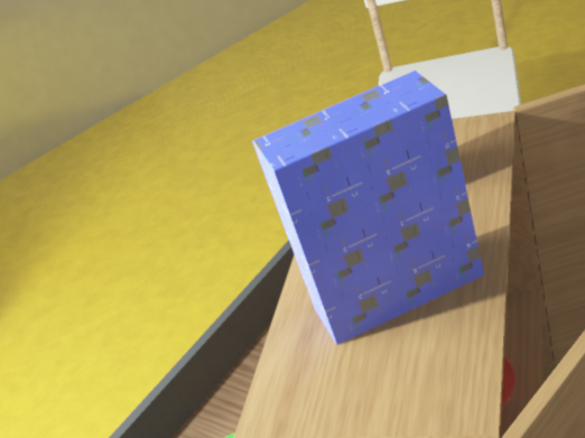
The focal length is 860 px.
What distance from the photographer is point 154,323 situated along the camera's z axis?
9.584 feet

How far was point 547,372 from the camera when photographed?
130.0 cm

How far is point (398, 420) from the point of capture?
0.72m

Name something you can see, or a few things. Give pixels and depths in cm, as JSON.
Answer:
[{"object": "box", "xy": [374, 204], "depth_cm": 74.4}]

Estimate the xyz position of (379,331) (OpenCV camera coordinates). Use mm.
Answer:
(82, 106, 809)

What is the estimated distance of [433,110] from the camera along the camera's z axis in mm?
717

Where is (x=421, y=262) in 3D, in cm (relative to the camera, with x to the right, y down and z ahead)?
(12.0, 4.0, 79.4)

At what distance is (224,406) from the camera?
63.97 inches

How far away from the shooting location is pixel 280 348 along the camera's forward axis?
0.83 metres

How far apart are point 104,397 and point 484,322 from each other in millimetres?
2115

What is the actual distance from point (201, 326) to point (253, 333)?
1.12 meters

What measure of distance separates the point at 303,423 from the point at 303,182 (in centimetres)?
21.1

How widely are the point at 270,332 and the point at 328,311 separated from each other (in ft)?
0.29

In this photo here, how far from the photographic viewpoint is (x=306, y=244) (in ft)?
2.43

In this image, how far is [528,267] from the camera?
1181 mm
